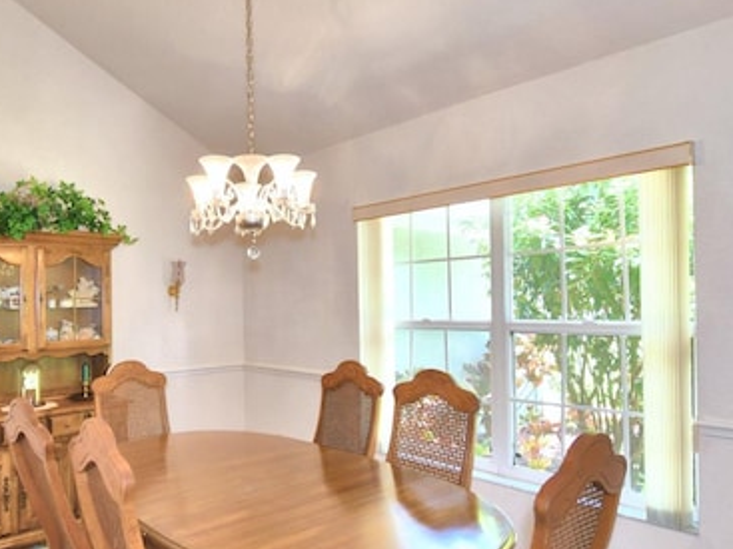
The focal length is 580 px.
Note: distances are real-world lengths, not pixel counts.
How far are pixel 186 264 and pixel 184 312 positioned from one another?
14.8 inches

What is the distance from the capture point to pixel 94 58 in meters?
3.86

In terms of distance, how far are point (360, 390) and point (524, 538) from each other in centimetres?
119

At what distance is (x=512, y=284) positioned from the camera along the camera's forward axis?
10.8 feet

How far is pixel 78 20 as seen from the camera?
3536 millimetres

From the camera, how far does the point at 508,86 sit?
312cm

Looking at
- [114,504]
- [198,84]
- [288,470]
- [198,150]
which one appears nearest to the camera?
[114,504]

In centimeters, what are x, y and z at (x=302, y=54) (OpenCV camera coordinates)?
(-37, -122, 328)

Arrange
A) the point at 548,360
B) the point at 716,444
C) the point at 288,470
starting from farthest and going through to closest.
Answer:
the point at 548,360 → the point at 716,444 → the point at 288,470

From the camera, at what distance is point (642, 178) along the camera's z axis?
281 cm

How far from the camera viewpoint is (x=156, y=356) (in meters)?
4.16

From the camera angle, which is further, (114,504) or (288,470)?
(288,470)

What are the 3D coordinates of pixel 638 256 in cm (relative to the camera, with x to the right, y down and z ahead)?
(122, -7, 286)

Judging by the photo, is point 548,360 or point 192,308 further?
point 192,308

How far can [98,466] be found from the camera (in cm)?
128

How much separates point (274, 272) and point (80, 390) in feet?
5.47

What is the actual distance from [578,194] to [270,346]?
249 centimetres

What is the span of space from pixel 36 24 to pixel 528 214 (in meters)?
3.32

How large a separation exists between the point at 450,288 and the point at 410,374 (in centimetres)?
62

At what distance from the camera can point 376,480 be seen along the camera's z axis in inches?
79.3

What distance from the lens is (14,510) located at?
2.90 meters

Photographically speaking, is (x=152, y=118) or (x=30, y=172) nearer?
(x=30, y=172)

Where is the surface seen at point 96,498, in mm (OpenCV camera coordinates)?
(-686, 569, 1366)
